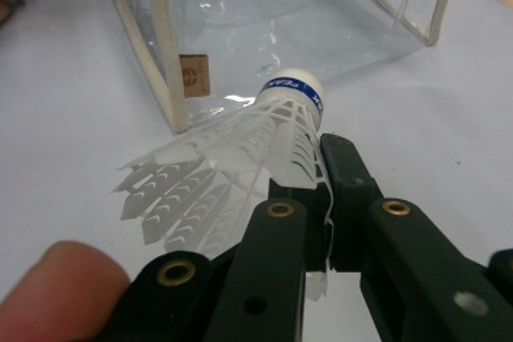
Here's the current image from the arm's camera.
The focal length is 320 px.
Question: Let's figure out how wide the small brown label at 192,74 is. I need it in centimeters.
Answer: 1.6 centimeters or so.

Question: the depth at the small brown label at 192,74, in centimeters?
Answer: It's about 20.3 centimeters away.

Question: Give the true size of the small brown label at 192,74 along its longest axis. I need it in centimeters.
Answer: Maybe 2.9 centimeters.

